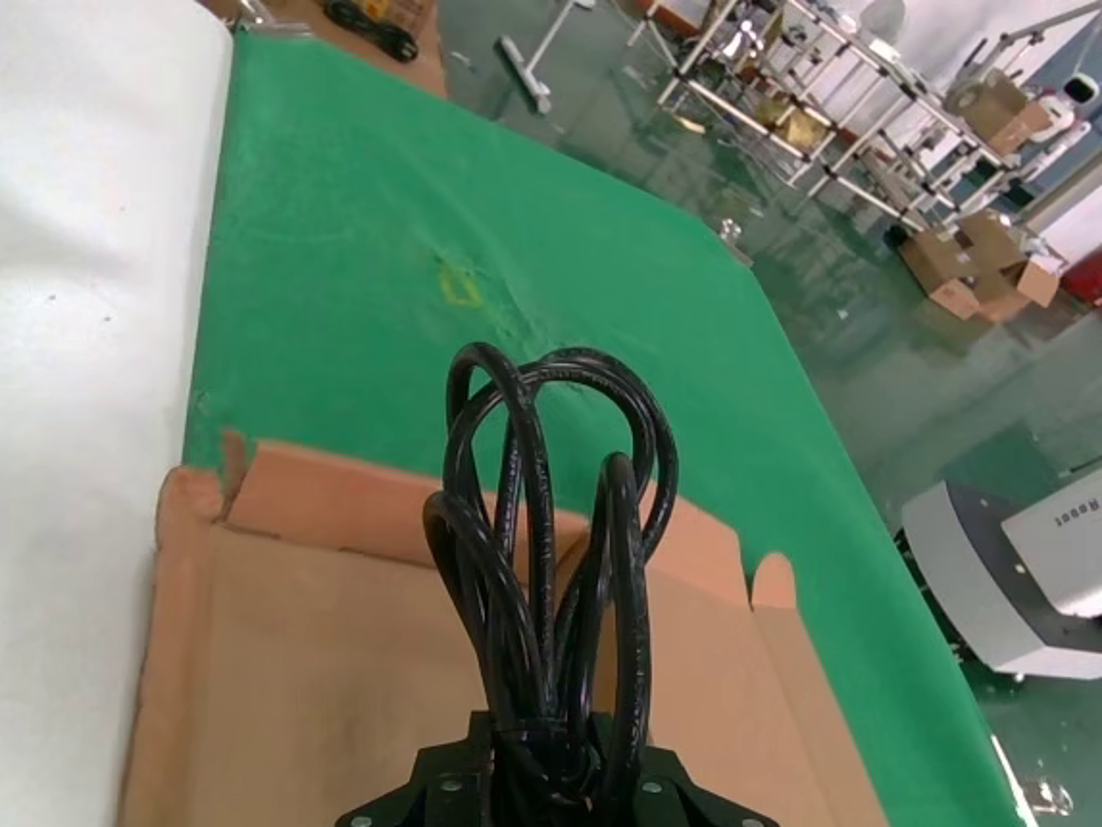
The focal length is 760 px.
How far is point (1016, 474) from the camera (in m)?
3.358
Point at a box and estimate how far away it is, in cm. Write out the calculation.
Position in the image: (993, 106)
Endpoints: (974, 86), (1027, 139)
Apparent size = sqrt((1027 - 974)^2 + (139 - 86)^2) = 75 px
Actual size ≈ 38.7 cm
Depth = focal length * actual size / apparent size = 760 * 38.7 / 75 = 392.2 cm
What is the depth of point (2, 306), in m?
0.359
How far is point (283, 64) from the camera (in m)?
0.625
